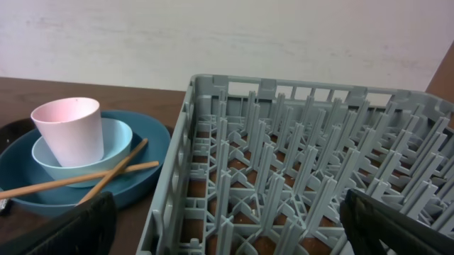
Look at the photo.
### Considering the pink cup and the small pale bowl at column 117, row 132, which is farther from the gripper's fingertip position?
the small pale bowl

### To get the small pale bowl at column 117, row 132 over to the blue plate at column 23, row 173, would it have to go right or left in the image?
left

